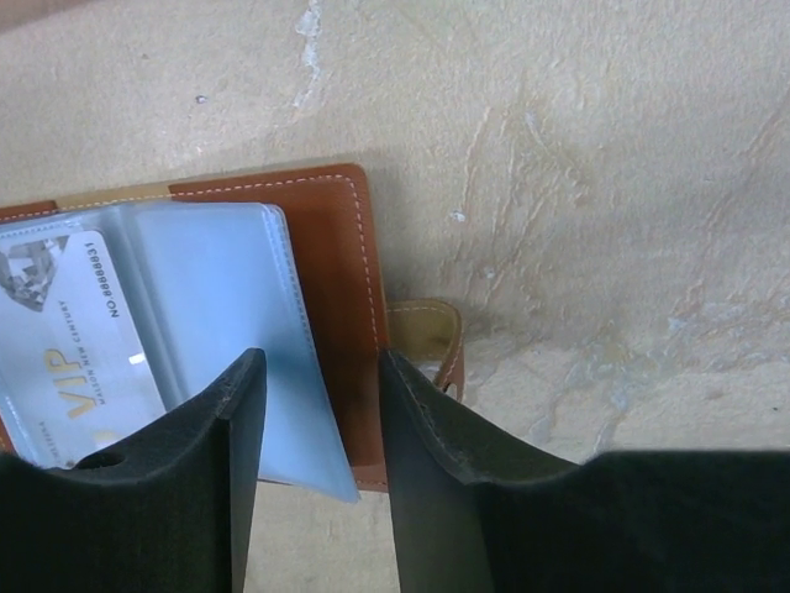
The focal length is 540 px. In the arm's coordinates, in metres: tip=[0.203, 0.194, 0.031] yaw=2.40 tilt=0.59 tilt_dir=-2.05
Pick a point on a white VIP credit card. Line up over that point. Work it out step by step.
White VIP credit card: at (35, 293)
Where the gripper would land: (329, 343)
Error right in the picture ≈ -0.094 m
Error up in the picture ≈ 0.012 m
Picture right, in the arm's axes = (cos(yaw), sin(yaw)) = (cos(2.40), sin(2.40)) = (-0.737, 0.675)
Picture up, in the arm's axes = (-sin(yaw), cos(yaw)) = (-0.675, -0.737)
Move = error right × picture right + error up × picture up = -0.094 × (-0.737, 0.675) + 0.012 × (-0.675, -0.737) = (0.061, -0.072) m
Goal = tip + move = (0.203, 0.194) + (0.061, -0.072) = (0.264, 0.122) m
Distance to move = √(0.061² + (-0.072)²) = 0.094 m
Lined up to begin with (within 0.02 m)? 0.094 ≥ 0.02, so no
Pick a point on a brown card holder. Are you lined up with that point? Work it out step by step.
Brown card holder: at (319, 194)
Where the gripper would land: (329, 343)
Error right in the picture ≈ -0.004 m
Error up in the picture ≈ 0.044 m
Picture right, in the arm's axes = (cos(yaw), sin(yaw)) = (cos(2.40), sin(2.40)) = (-0.737, 0.675)
Picture up, in the arm's axes = (-sin(yaw), cos(yaw)) = (-0.675, -0.737)
Move = error right × picture right + error up × picture up = -0.004 × (-0.737, 0.675) + 0.044 × (-0.675, -0.737) = (-0.027, -0.035) m
Goal = tip + move = (0.203, 0.194) + (-0.027, -0.035) = (0.176, 0.159) m
Distance to move = √((-0.027)² + (-0.035)²) = 0.044 m
Lined up (within 0.02 m)? 0.044 ≥ 0.02, so no
